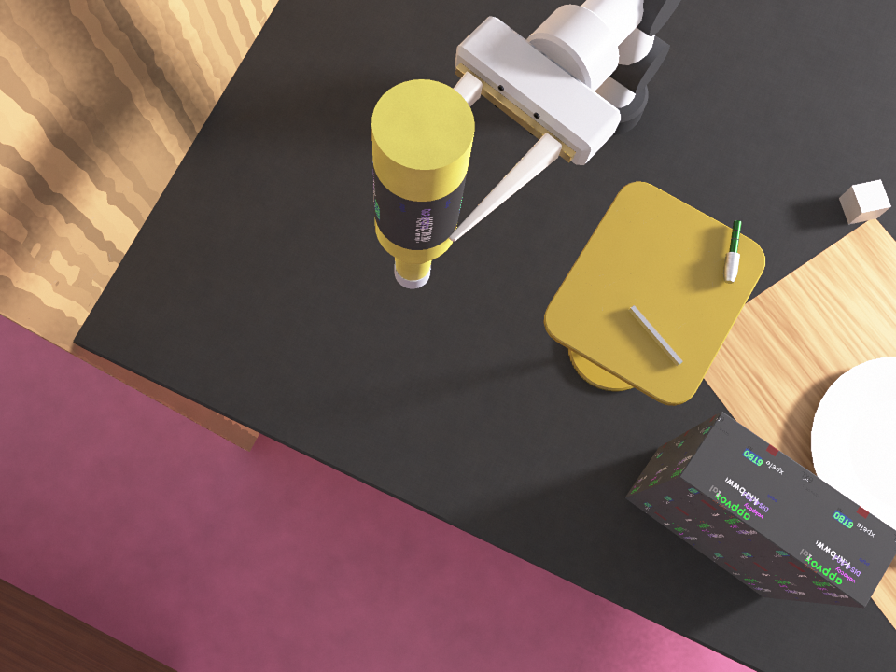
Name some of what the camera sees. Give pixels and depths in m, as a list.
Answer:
- box (764, 516): 0.621 m
- block (864, 202): 0.874 m

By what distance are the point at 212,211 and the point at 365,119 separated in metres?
0.196

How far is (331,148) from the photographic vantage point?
92.8 cm

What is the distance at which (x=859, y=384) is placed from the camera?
843 mm

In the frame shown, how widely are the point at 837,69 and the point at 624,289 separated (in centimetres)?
47.8

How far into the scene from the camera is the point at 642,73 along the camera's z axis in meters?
0.814

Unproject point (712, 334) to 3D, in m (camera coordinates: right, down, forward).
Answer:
(0.211, -0.001, 0.672)

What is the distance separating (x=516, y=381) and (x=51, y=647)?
0.957 m

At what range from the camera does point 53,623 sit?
4.821ft

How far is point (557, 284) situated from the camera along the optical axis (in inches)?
34.85

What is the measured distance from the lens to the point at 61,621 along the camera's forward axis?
150.2 centimetres

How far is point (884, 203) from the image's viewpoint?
873 mm

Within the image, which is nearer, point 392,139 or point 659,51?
point 392,139

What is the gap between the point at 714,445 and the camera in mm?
635

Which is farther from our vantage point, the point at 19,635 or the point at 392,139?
the point at 19,635

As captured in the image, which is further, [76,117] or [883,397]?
[883,397]

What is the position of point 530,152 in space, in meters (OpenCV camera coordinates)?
(0.060, -0.133, 0.611)

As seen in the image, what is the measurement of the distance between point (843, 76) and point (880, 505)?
0.476m
